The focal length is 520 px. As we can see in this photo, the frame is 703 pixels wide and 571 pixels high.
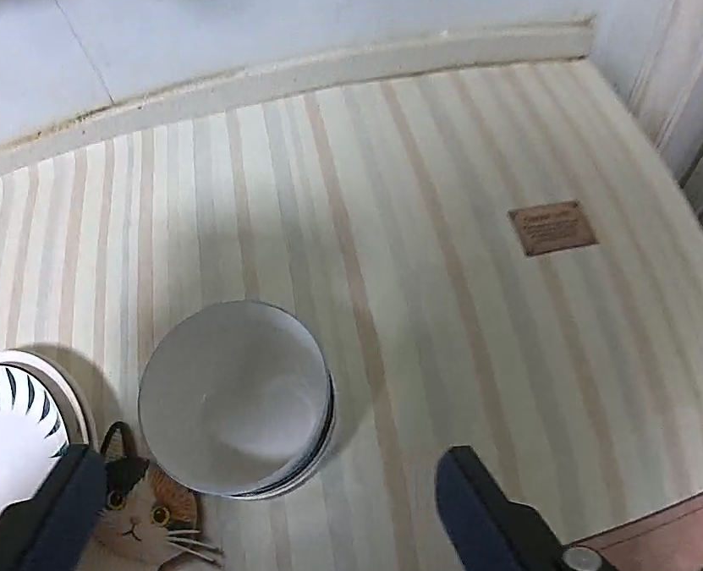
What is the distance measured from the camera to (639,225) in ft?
1.396

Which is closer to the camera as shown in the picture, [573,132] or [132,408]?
[132,408]

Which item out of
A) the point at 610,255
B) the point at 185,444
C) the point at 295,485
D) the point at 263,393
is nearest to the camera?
the point at 185,444

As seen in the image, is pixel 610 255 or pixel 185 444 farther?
pixel 610 255

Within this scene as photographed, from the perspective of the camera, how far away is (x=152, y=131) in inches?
20.17

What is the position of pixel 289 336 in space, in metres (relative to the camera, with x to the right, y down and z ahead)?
(-0.036, 0.030, 0.306)

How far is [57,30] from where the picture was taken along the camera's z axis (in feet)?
1.264

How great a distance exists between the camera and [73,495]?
8.6 cm

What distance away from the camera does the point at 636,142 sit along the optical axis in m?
0.473

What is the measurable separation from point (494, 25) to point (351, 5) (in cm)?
16.0

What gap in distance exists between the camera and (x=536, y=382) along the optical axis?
0.365 m

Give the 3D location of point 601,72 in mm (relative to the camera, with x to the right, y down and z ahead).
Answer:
(314, -259, 552)

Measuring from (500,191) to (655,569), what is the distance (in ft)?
1.096

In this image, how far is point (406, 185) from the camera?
45.6 centimetres

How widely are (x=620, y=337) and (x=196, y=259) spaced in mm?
357

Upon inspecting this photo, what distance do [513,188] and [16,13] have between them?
0.475 m

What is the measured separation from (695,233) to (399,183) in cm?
29.2

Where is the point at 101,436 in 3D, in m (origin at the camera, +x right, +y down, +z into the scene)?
(-0.191, 0.117, 0.359)

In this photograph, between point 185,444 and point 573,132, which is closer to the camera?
point 185,444

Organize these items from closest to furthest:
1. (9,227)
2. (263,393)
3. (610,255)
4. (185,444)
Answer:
(185,444)
(263,393)
(610,255)
(9,227)

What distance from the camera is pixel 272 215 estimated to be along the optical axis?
17.71 inches

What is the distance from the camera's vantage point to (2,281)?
0.437 metres

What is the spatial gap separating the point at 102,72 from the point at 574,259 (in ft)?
1.539
